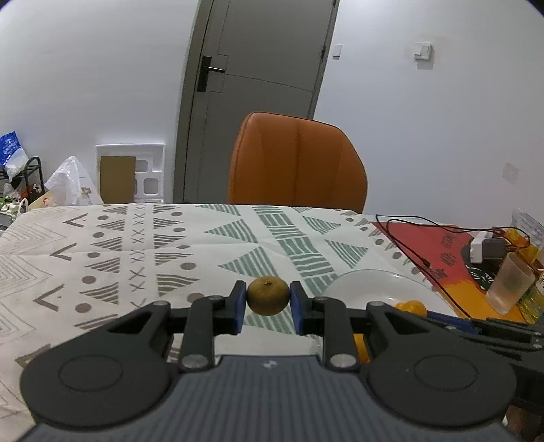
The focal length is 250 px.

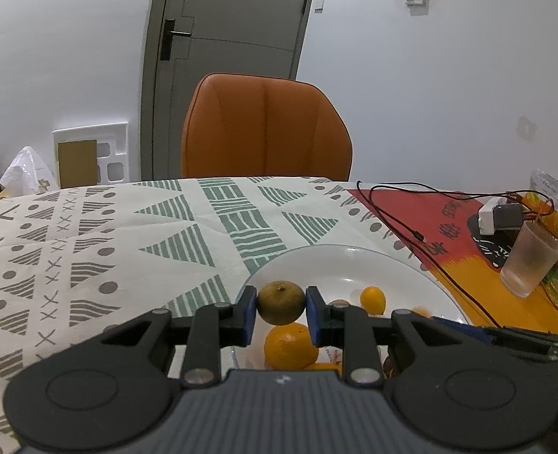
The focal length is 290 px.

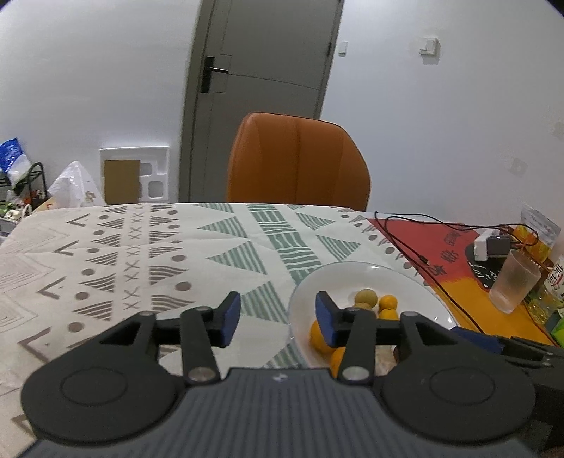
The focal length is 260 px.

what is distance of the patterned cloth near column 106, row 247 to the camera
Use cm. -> 30.8 centimeters
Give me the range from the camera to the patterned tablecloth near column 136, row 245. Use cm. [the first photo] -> 30.2 centimeters
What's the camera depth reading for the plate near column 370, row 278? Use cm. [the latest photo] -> 31.7 centimeters
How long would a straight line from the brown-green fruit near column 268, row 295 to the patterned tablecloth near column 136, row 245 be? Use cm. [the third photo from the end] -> 24.6 centimeters
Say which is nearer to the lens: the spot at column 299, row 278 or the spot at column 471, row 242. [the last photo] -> The spot at column 299, row 278
